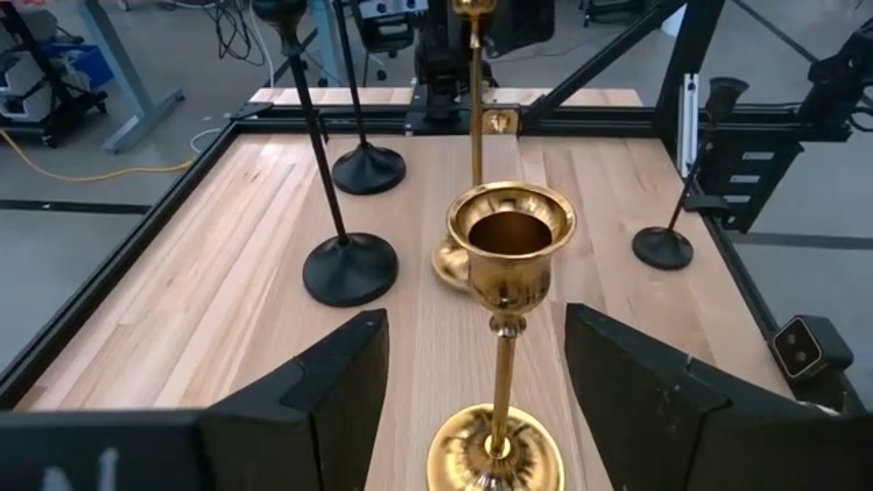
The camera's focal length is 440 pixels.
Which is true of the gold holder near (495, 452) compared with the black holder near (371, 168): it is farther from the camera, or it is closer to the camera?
closer

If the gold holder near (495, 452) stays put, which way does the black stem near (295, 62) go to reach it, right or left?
right

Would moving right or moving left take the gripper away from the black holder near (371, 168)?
right

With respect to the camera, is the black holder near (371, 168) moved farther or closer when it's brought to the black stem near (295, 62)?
closer

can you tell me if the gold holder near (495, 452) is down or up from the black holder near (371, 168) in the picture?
down

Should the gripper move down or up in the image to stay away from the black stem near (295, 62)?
down

